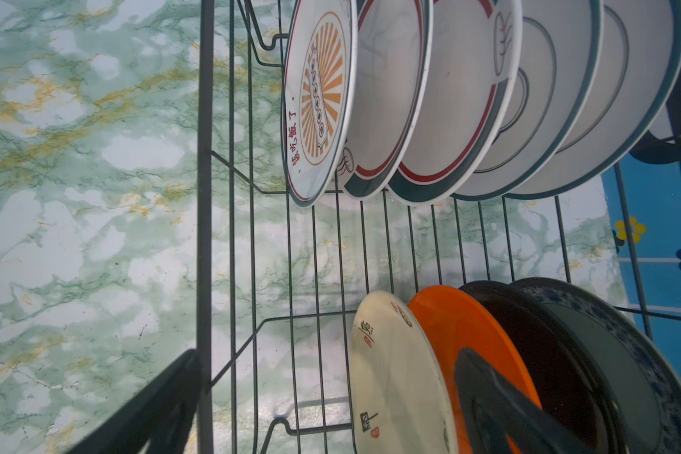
Straight-line distance, gripper fingertips to the dish rack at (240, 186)? Roughly is fine. Tell me briefly.
=> 233 mm from the fingertips.
Compute the x-y correction (end-effector frame, no approach) needed to point the gripper at the cream plate at (476, 12). Roughly is fine. Tell me briefly.
=> 84 mm to the right and 117 mm up, roughly.
In 3D, how far are the fingertips from the orange plate at (458, 324)? Roughly is fine. Tell me briefly.
=> 158 mm.
Would moving the gripper 70 mm in its pointing direction leave it still before the cream plate at (476, 12)? (yes/no)
=> yes
